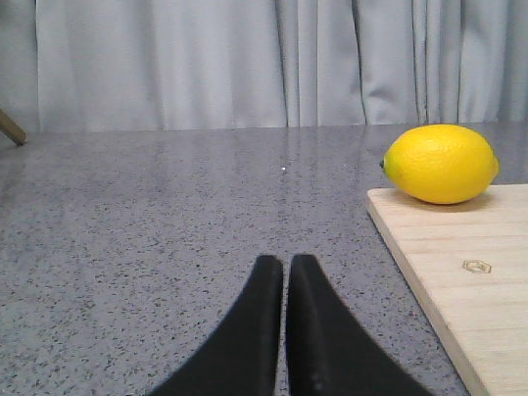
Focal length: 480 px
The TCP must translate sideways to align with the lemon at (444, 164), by 0.123 metres to the right.
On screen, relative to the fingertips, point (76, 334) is lower.
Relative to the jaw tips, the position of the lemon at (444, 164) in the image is higher.
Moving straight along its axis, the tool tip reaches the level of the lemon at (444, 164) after 0.241 metres.
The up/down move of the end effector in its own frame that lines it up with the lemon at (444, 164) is 0.065 metres down.
